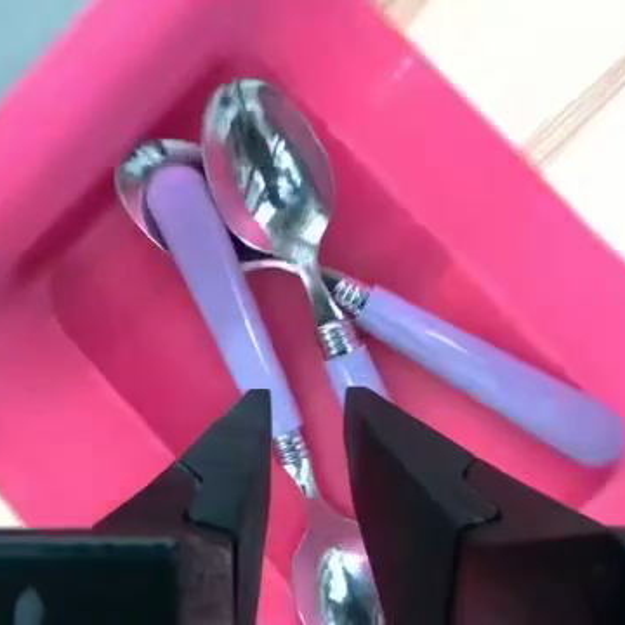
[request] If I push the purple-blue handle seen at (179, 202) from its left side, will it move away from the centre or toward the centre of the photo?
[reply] Toward the centre
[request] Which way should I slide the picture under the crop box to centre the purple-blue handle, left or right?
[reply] Right
